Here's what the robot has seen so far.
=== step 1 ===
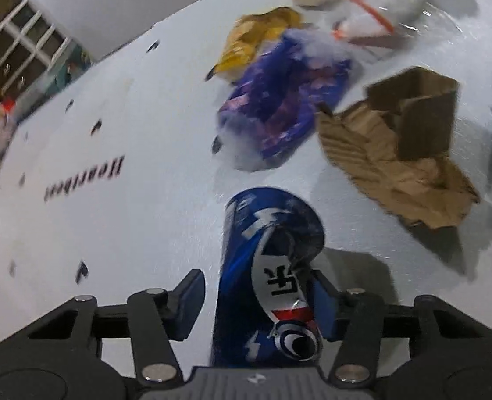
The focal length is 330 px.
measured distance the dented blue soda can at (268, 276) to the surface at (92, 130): 466 mm.
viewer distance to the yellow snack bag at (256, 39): 309 mm.
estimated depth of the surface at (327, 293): 107 mm.
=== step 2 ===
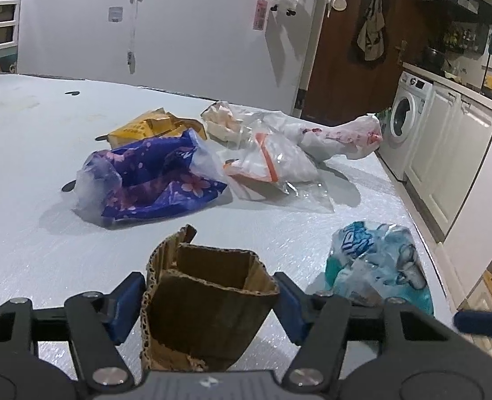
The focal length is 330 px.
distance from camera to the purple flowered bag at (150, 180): 268 mm.
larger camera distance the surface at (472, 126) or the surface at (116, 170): The surface at (472, 126).
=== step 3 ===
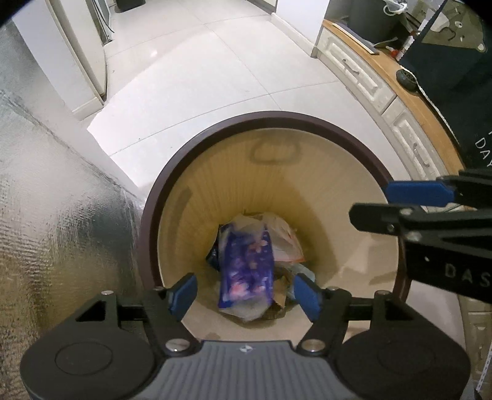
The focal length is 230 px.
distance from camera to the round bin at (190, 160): 196 mm.
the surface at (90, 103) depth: 731 mm.
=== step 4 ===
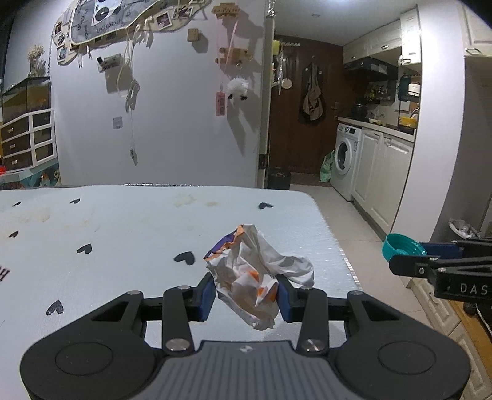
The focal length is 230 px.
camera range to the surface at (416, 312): 1029 mm.
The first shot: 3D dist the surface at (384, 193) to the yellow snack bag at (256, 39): 227 mm.
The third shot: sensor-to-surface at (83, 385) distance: 34 mm.
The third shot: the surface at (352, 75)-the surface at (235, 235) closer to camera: The surface at (235, 235).
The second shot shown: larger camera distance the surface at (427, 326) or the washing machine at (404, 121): The washing machine at (404, 121).
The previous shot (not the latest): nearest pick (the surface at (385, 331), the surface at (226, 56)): The surface at (385, 331).
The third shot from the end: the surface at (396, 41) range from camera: 2685 mm.
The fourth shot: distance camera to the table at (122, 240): 303 mm.
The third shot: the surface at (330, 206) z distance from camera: 305 mm.
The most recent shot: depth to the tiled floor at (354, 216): 2094 mm.
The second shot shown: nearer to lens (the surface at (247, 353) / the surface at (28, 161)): The surface at (247, 353).
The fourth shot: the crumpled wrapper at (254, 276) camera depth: 127 mm.
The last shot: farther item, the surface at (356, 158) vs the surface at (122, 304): The surface at (356, 158).
